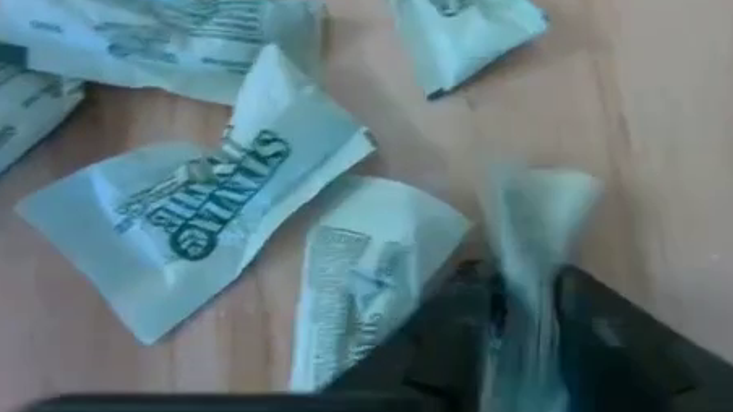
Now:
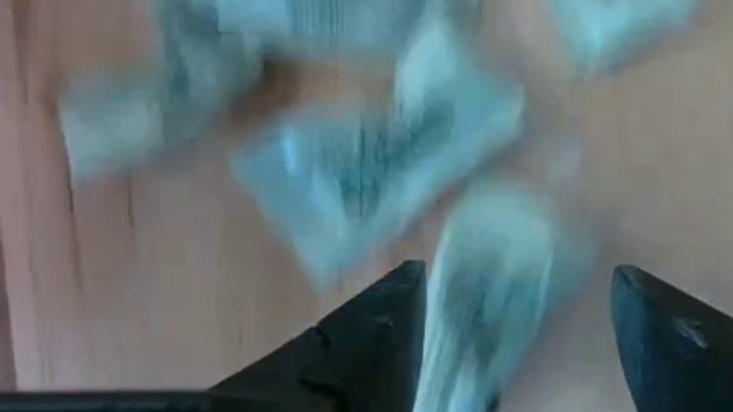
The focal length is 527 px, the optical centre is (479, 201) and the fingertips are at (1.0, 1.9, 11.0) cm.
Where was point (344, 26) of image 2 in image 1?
[172, 58]
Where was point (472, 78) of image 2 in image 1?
[313, 104]
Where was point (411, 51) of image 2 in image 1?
[245, 81]
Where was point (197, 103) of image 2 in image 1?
out of view
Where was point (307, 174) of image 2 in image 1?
[124, 217]
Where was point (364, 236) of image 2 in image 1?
[197, 284]
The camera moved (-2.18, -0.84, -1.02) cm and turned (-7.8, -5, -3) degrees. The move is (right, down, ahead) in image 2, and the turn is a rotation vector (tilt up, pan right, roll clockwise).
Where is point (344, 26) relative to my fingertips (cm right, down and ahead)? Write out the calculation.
In image 1: (172, 58)
Lens distortion: small
Corrected for the turn = (172, 58) rotated by (7.8, 5, 3) degrees = (227, -29)
Disparity in x = 227 - 344 = -117 px
Pixels from centre = 227 - 479 = -252 px
Depth = (focal length × move right - pixels from centre × move ahead) / disparity = (527 × (-2.18) - (-252) × (-1.02)) / (-117) = (-1148.86 - 257.04) / (-117) = -1405.9 / (-117) = 12.0 cm
Right of the camera = (x - centre x) × depth / focal length = (344 - 479) × 12.0 / 527 = -3.1 cm
Down from the camera = (y - centre y) × depth / focal length = (26 - 201) × 12.0 / 527 = -4.0 cm
Offset = (right, down, depth) - fingertips = (-3.1, -4.0, 12.0) - (1.0, 1.9, 11.0) = (-4.1, -5.9, 1.0) cm
Between the fingers? no
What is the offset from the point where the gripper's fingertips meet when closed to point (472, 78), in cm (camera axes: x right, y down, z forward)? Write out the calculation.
In image 1: (313, 104)
Lens distortion: small
Corrected for the turn = (313, 104) rotated by (7.8, 5, 3) degrees = (365, 23)
Disparity in x = 365 - 472 = -107 px
Pixels from centre = 365 - 479 = -114 px
Depth = (focal length × move right - pixels from centre × move ahead) / disparity = (527 × (-2.18) - (-114) × (-1.02)) / (-107) = (-1148.86 - 116.28) / (-107) = -1265.14 / (-107) = 11.8 cm
Right of the camera = (x - centre x) × depth / focal length = (472 - 479) × 11.8 / 527 = -0.2 cm
Down from the camera = (y - centre y) × depth / focal length = (78 - 201) × 11.8 / 527 = -2.8 cm
Offset = (right, down, depth) - fingertips = (-0.2, -2.8, 11.8) - (1.0, 1.9, 11.0) = (-1.2, -4.7, 0.8) cm
Between the fingers? no
